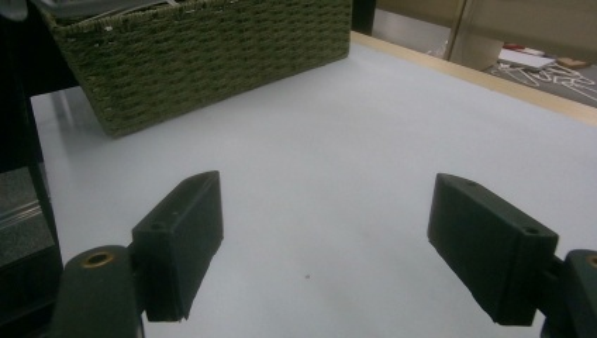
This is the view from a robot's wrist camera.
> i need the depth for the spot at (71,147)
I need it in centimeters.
Looks like 33.5 cm.
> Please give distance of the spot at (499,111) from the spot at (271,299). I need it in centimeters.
Around 33.9 cm, point to point.
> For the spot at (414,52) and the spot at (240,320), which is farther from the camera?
The spot at (414,52) is the more distant one.
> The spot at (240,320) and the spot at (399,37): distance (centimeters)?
About 214.4 cm apart.
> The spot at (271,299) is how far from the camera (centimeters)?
About 20.1 cm.
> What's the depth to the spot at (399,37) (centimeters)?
That's 198.3 cm.
